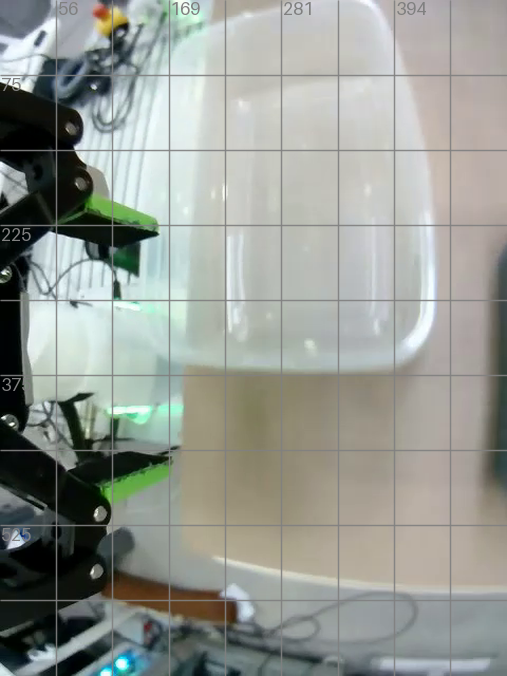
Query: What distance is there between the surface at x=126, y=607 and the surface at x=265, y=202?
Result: 183.0 cm
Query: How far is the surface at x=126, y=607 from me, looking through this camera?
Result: 140.9 cm
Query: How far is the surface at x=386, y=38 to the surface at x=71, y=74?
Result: 74.1 cm
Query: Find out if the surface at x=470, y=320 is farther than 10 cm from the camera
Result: yes
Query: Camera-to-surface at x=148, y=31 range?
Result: 62.5 cm
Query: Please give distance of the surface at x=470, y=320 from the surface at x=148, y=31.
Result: 84.3 cm
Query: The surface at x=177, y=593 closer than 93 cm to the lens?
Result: no
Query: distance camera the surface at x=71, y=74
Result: 68.9 cm
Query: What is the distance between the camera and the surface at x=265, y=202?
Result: 35.7 cm
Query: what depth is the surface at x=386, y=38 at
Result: 31.8 cm
